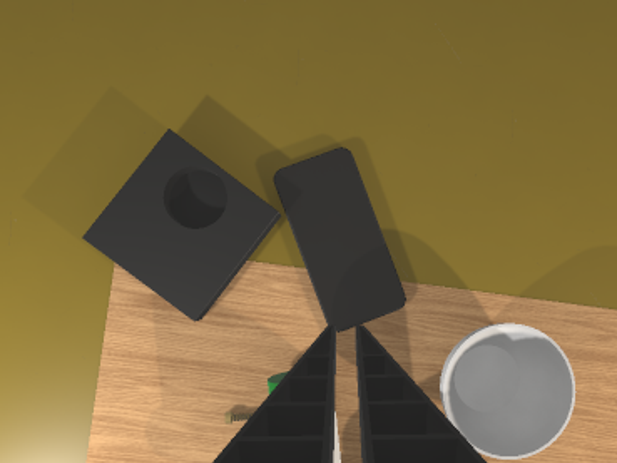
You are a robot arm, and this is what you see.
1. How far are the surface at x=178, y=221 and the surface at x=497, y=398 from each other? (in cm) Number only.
31.3
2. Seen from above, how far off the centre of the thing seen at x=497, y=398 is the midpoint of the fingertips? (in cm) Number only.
14.9
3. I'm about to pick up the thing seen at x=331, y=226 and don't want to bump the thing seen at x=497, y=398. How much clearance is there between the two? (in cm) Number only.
5.4
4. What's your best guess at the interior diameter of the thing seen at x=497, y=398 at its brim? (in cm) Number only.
9.9
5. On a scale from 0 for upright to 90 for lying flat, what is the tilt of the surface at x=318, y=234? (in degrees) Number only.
90
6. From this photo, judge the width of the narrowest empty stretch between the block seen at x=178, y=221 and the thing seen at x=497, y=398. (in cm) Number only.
17.7
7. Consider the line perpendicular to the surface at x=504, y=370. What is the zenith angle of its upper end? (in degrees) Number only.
0
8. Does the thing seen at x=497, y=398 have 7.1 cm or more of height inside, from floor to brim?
Nope.
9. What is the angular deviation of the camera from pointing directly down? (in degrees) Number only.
7
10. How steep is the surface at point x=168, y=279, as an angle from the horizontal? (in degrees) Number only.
0
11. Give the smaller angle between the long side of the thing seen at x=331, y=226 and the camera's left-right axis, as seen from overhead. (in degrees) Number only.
70
